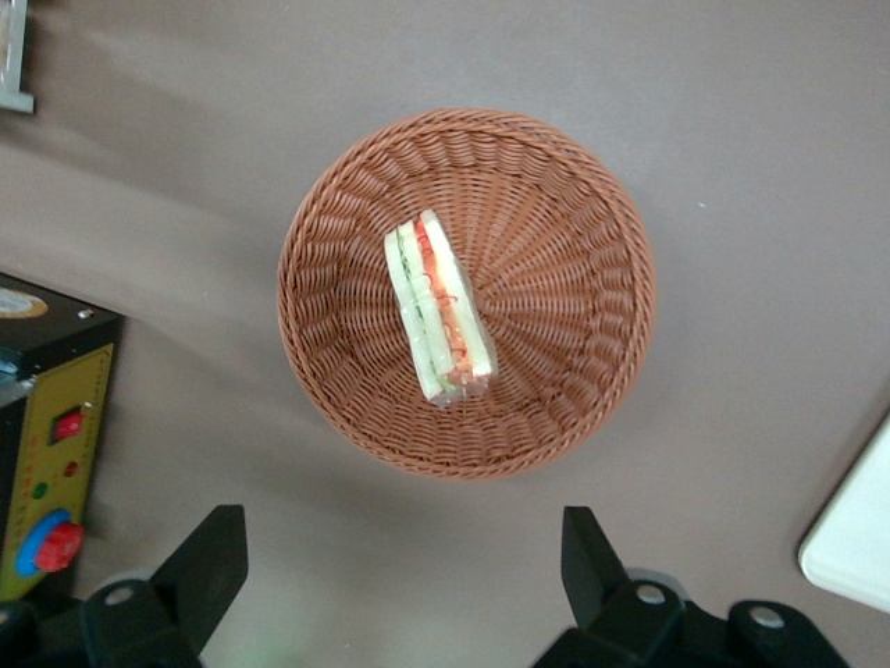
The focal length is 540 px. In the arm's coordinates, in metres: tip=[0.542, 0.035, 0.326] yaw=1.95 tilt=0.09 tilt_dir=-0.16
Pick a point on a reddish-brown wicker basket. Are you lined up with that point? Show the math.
Reddish-brown wicker basket: at (543, 226)
Going straight down, the gripper lands at: (442, 344)
Error right in the picture ≈ 0.078 m
Error up in the picture ≈ 0.074 m
Picture right, in the arm's axes = (cos(yaw), sin(yaw)) = (cos(1.95), sin(1.95)) = (-0.370, 0.929)
Picture up, in the arm's axes = (-sin(yaw), cos(yaw)) = (-0.929, -0.370)
Move = error right * picture right + error up * picture up = 0.078 * (-0.370, 0.929) + 0.074 * (-0.929, -0.370) = (-0.098, 0.045) m
New position = tip + move = (0.542, 0.035) + (-0.098, 0.045) = (0.444, 0.080) m
Length of the move = sqrt((-0.098)^2 + 0.045^2) = 0.108 m
Lined up (within 0.02 m)? 0.108 >= 0.02, so no
